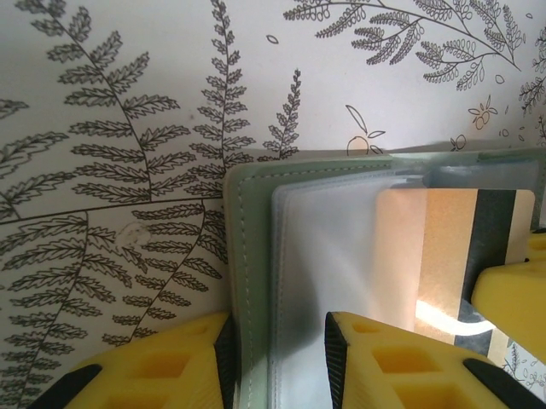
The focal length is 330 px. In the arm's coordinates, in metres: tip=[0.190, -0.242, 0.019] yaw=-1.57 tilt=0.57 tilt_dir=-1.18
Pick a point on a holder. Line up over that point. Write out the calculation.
Holder: pixel (252, 256)
Where the gripper would land: (281, 325)
Gap right in the image ≈ -0.007 m
Gap up in the image ≈ 0.021 m
Image right, in the arm's axes = (cos(yaw), sin(yaw)) = (cos(-1.57), sin(-1.57)) = (0.001, -1.000)
Image up, in the arm's axes = (-sin(yaw), cos(yaw)) = (1.000, 0.001)
Move = gap right * image right + gap up * image up = -0.007 * (0.001, -1.000) + 0.021 * (1.000, 0.001) = (0.021, 0.007) m
Target = tip + move = (0.190, -0.242) + (0.021, 0.007) = (0.211, -0.235) m
Distance to move = sqrt(0.021^2 + 0.007^2) = 0.022 m
Lined up already (within 0.02 m)? 0.022 >= 0.02, so no
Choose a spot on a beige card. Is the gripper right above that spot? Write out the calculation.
Beige card: pixel (426, 247)
Where the gripper would land: (281, 325)
Gap right in the image ≈ 0.057 m
Gap up in the image ≈ 0.013 m
Image right, in the arm's axes = (cos(yaw), sin(yaw)) = (cos(-1.57), sin(-1.57)) = (0.001, -1.000)
Image up, in the arm's axes = (-sin(yaw), cos(yaw)) = (1.000, 0.001)
Move = gap right * image right + gap up * image up = 0.057 * (0.001, -1.000) + 0.013 * (1.000, 0.001) = (0.013, -0.057) m
Target = tip + move = (0.190, -0.242) + (0.013, -0.057) = (0.203, -0.299) m
Distance to move = sqrt(0.013^2 + (-0.057)^2) = 0.058 m
Lined up (within 0.02 m)? 0.058 >= 0.02, so no
